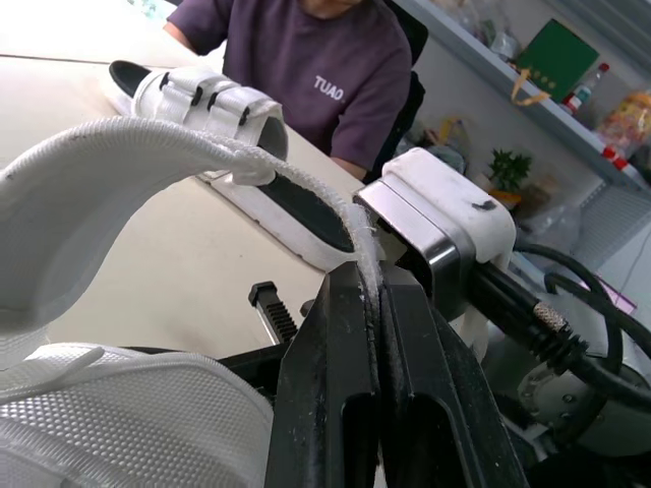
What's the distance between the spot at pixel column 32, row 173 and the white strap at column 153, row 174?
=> approximately 21 mm
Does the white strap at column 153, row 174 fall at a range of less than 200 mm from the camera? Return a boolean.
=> true
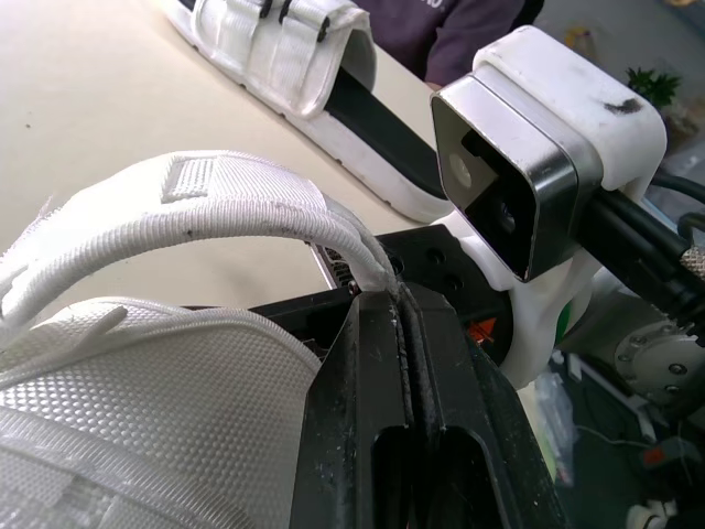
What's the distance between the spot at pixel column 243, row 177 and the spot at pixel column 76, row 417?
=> approximately 49 mm
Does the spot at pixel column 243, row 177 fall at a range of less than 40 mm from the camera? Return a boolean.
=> false
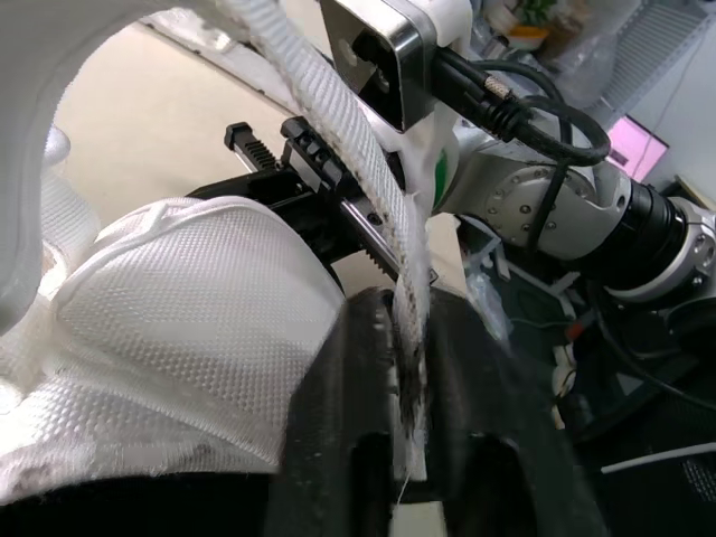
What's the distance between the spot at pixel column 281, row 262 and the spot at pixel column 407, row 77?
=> approximately 66 mm
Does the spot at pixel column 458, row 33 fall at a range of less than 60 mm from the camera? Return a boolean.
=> false
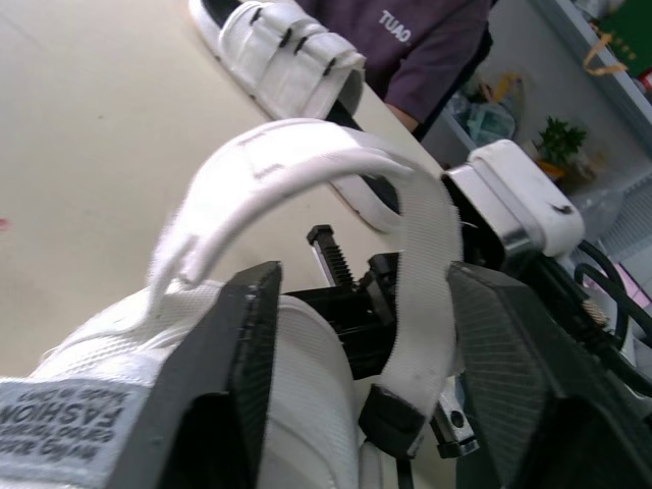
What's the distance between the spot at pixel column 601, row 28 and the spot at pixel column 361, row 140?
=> approximately 1498 mm
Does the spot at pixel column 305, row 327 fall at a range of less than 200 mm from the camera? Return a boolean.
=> true
